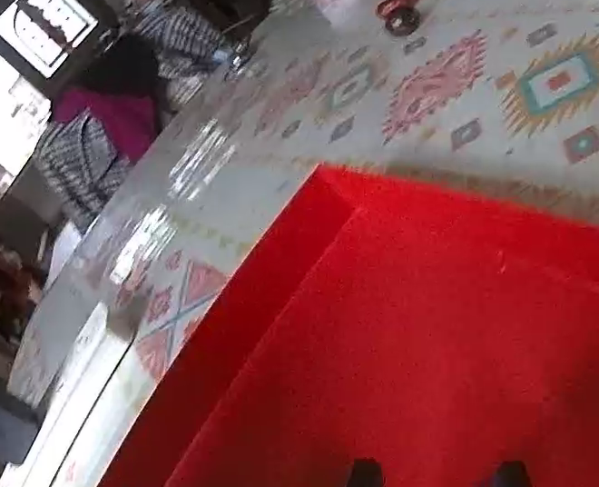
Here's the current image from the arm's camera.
(1) Tell me the distance from the viewpoint to the surface at (397, 244). Answer in centimetres. Number only.
Solution: 24.5
(2) What's farther from the viewpoint: the surface at (586, 461) or the surface at (121, 126)?
Solution: surface at (121, 126)
(3) Report the point-to-point distance between the surface at (121, 126) and the surface at (208, 283). Answer in centimetres. Number only.
Solution: 80.0
(4) Give me the depth of the surface at (148, 335). Answer in centimetres. Number only.
Solution: 38.4
(5) please estimate depth for the surface at (208, 283)
Answer in centimetres. Number only.
Solution: 36.3
(6) What's the z-distance of the surface at (502, 263) from the camera? Answer in centimetres. Number only.
Solution: 19.8
(7) distance camera the surface at (11, 139)
Answer in centimetres. Number only.
Solution: 446.1
